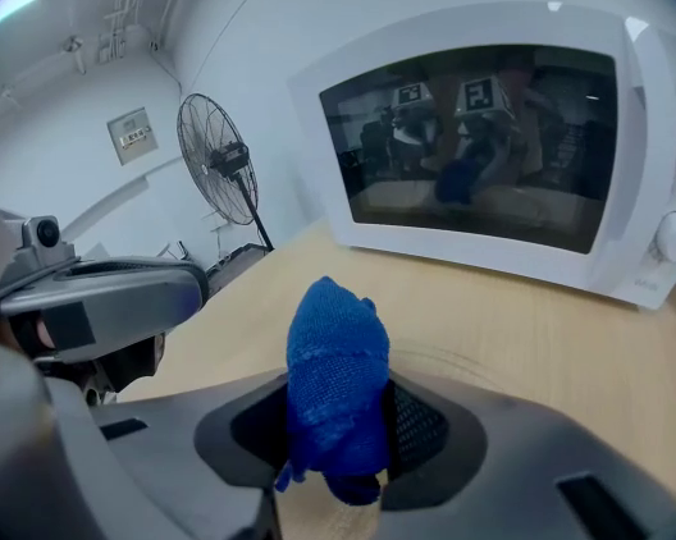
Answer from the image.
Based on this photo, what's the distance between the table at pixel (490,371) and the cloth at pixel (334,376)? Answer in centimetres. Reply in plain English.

The distance of the table at pixel (490,371) from the cloth at pixel (334,376) is about 13.0 cm.

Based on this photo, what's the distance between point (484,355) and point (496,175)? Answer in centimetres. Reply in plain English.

The distance of point (484,355) from point (496,175) is about 15.2 cm.

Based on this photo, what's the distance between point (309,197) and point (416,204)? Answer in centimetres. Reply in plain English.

The distance of point (309,197) from point (416,204) is about 128.4 cm.

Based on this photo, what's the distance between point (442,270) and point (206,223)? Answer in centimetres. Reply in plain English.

The distance of point (442,270) from point (206,223) is about 257.5 cm.

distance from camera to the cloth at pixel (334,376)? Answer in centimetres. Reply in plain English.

Measured from the camera, the cloth at pixel (334,376) is 7.3 cm away.

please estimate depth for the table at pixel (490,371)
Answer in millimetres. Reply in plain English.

In this image, the depth of the table at pixel (490,371) is roughly 114 mm.

